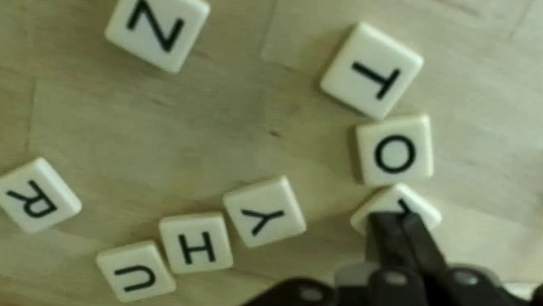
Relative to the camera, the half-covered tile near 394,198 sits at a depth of 16.6 cm.
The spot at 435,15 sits 14.3 cm from the camera.
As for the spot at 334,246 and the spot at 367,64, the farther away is the spot at 334,246.
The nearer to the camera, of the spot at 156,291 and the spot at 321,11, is the spot at 321,11.
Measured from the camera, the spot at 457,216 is 17.2 cm away.
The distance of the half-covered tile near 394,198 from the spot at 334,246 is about 2.5 cm.
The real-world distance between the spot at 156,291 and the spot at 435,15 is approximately 11.2 cm.
